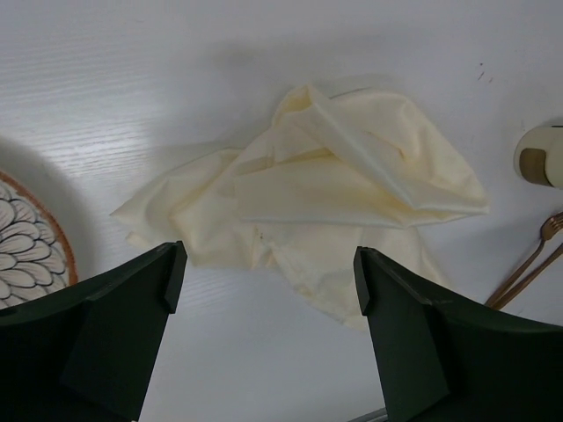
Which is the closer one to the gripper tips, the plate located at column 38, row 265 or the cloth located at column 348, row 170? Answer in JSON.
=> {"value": "cloth"}
